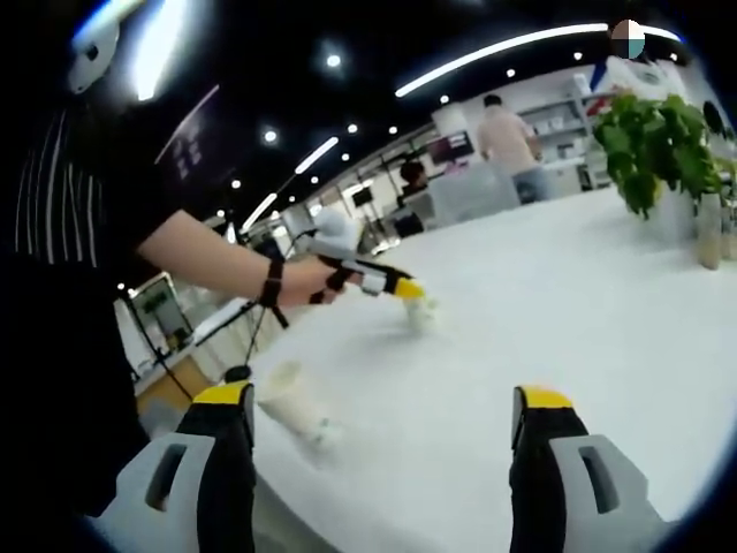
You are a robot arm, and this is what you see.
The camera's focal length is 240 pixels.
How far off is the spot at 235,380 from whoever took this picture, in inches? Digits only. 20.2
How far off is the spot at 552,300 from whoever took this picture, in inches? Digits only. 12.4
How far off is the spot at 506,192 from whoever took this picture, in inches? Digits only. 39.2
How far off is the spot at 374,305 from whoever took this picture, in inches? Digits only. 24.8
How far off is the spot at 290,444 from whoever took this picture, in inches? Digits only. 10.6
